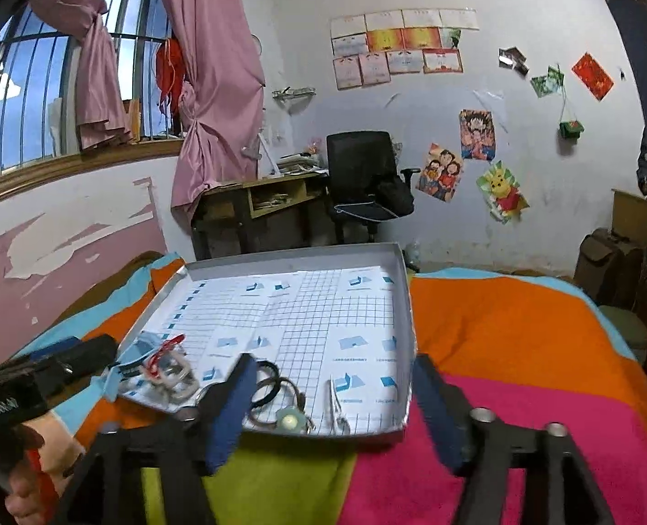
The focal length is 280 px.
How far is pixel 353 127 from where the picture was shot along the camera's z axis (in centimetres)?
191.6

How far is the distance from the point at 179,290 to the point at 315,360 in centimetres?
27.6

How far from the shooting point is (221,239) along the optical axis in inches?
50.68

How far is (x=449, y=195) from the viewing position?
1814 mm

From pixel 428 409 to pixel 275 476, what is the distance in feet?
0.563

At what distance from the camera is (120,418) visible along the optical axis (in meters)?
0.235

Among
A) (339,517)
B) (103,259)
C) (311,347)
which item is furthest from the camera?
(103,259)

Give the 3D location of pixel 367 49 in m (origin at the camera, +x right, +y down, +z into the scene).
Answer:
(0.315, -1.619, 1.649)

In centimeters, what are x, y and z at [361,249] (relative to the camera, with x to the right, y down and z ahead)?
(5.0, -1.8, 36.5)

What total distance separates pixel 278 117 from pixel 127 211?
1428 millimetres

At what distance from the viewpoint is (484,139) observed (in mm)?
1577

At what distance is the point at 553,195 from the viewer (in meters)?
1.461

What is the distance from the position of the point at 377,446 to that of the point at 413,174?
1.957 meters

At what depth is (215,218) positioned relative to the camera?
1.169 m

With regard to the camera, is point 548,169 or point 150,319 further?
point 548,169

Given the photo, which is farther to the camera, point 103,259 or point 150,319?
point 103,259

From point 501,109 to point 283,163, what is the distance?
156.7 cm

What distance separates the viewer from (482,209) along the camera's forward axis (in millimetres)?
1737

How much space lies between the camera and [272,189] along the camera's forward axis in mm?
1308

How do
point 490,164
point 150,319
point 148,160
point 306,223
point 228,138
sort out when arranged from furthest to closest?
point 306,223 → point 490,164 → point 228,138 → point 148,160 → point 150,319

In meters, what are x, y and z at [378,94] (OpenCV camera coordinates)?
(0.391, -1.242, 1.759)

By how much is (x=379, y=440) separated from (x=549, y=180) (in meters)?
2.143
